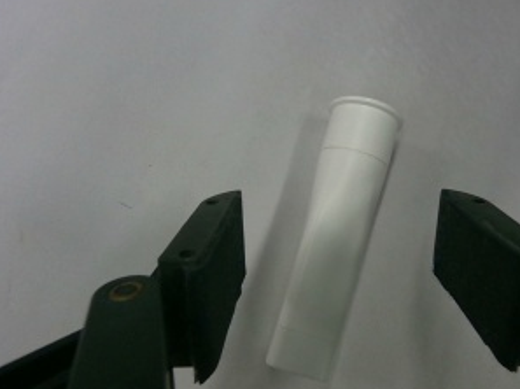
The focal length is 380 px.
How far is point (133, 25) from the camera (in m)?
0.15
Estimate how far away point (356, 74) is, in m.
0.16
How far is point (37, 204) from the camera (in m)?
0.14
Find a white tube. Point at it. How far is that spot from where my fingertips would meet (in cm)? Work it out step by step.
Where the fingertips would meet: pixel (342, 216), depth ≈ 11.4 cm
White tube: pixel (337, 244), depth ≈ 11.8 cm
Forward = object depth - fingertip depth = 11.8 - 11.4 = 0.4 cm
Right of the fingertips ≈ -0.1 cm
Down from the fingertips ≈ 0.9 cm
Distance = sqrt(forward^2 + right^2 + down^2) = sqrt(0.4^2 + (-0.1)^2 + 0.9^2) = 1.0 cm
